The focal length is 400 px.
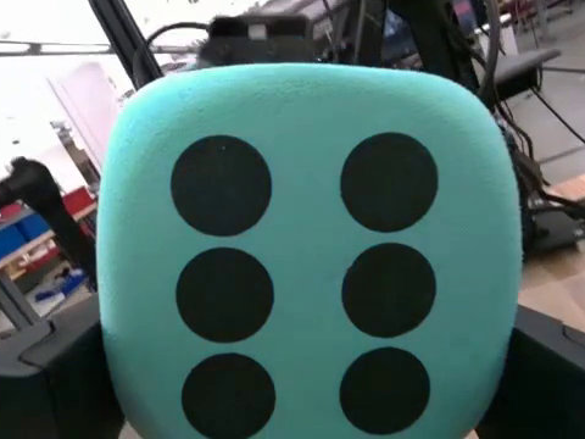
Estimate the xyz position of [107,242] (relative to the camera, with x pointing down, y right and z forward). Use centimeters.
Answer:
(0.4, -3.2, 6.5)

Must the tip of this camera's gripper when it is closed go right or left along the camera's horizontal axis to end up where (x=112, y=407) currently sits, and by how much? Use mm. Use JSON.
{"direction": "left", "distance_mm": 36}

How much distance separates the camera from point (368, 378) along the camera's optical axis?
72 mm

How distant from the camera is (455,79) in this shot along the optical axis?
473mm

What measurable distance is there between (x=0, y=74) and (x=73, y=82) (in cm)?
68.2

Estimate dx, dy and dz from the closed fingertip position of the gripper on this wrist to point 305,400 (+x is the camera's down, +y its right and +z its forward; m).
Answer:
(0.014, 0.003, -0.038)

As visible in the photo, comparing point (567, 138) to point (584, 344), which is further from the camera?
point (567, 138)

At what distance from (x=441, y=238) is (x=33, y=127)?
4.824m

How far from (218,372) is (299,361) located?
0.047ft

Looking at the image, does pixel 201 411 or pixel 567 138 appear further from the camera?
pixel 567 138

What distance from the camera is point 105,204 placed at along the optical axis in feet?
0.214

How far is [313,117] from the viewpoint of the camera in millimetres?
65

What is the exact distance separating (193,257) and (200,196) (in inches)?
0.41

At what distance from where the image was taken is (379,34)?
1.230ft

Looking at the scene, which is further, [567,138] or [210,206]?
[567,138]

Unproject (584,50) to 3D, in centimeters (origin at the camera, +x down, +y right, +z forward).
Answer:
(-173.7, 298.1, 436.1)

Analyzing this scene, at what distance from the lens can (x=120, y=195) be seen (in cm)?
6.4

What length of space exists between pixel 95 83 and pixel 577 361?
4.614m

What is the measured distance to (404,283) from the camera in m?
0.070

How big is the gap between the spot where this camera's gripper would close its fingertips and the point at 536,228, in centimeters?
53.6

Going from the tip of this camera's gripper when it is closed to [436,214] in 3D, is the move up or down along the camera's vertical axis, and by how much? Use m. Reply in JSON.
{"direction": "up", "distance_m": 0.020}

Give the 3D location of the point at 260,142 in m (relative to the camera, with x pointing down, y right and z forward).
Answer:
(-0.013, -0.005, 0.064)

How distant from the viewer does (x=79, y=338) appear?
0.211 ft

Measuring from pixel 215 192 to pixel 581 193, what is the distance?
730 mm

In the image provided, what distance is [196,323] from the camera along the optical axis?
6.7 cm
